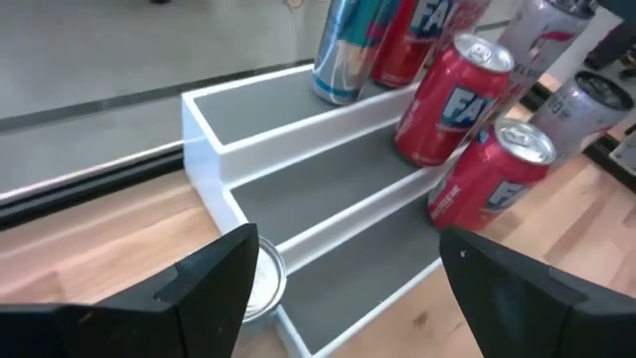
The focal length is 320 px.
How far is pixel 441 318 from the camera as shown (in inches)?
12.98

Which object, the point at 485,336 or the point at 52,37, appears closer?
the point at 485,336

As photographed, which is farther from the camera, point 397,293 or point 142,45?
point 142,45

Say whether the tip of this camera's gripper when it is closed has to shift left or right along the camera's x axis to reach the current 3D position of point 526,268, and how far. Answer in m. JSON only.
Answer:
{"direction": "right", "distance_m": 0.037}

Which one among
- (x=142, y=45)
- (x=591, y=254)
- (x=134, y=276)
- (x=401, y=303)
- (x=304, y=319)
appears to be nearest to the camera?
(x=304, y=319)

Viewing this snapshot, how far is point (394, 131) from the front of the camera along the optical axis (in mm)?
364

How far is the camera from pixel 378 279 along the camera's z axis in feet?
0.98

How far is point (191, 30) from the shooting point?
1.91 meters

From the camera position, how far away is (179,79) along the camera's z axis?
164.8cm

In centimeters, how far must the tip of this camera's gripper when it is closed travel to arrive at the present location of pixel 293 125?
18.8

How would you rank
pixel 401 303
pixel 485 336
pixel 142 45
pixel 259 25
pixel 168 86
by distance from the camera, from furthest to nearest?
pixel 259 25 > pixel 142 45 > pixel 168 86 > pixel 401 303 > pixel 485 336

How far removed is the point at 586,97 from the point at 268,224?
29.2 cm

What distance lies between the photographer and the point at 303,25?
7.295 ft

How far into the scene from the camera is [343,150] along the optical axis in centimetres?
33.0

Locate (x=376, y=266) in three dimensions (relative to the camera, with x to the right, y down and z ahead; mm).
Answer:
(53, 80, 306)

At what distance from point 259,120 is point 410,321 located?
24.3 cm

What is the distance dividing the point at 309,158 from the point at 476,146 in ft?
0.49

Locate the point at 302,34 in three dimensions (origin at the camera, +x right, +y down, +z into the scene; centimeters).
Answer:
(-12.1, -99.2, 215.3)

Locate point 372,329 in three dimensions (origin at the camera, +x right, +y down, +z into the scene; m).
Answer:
(0.049, 0.141, 0.307)

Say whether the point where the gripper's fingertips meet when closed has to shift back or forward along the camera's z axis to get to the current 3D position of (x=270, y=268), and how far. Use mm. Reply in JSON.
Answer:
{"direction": "forward", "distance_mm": 76}

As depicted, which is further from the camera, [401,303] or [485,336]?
[401,303]

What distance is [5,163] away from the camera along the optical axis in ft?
3.88

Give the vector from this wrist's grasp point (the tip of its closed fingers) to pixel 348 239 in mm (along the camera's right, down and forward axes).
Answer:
(17, 37, 205)

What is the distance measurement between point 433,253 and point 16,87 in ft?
6.12

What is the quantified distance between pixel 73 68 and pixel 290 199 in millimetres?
1798

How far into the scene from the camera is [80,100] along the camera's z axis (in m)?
1.43

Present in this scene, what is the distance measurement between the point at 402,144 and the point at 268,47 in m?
1.88
